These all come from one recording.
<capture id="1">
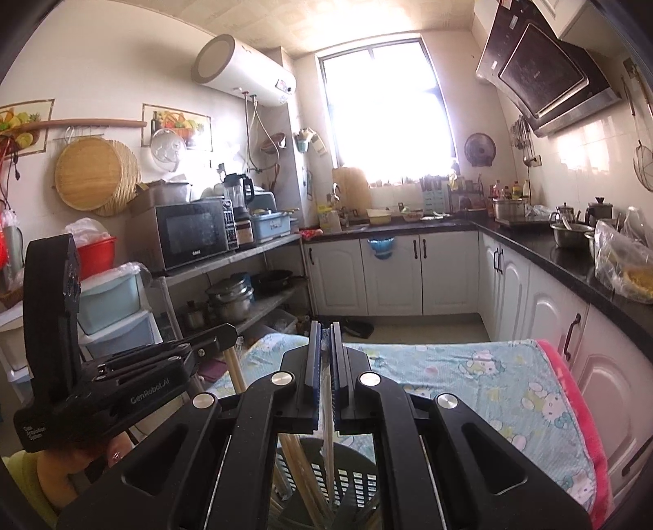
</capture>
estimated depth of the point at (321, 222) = 2.23 metres
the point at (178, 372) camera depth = 0.11 metres
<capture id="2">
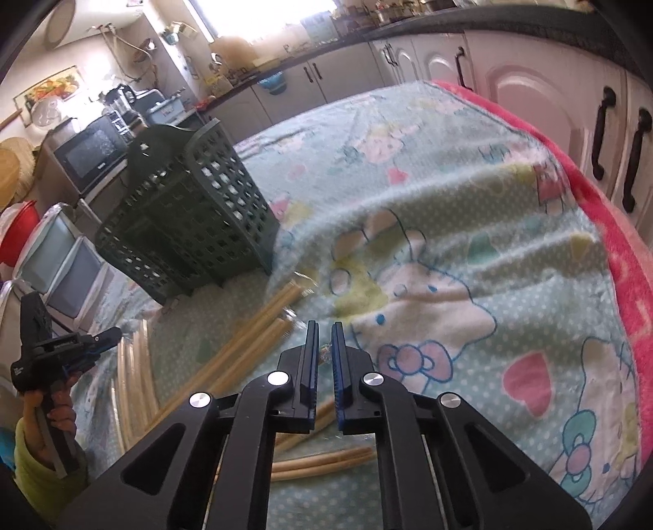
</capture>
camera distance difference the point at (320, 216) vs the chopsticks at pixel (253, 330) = 0.05 metres
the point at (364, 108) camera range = 0.40 metres
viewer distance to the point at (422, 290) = 0.14 metres
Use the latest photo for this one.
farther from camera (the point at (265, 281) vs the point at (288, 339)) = The point at (265, 281)
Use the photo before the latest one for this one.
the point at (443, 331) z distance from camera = 1.53 metres
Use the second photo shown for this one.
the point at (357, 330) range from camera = 0.15 metres
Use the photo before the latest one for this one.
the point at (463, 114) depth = 1.63 metres
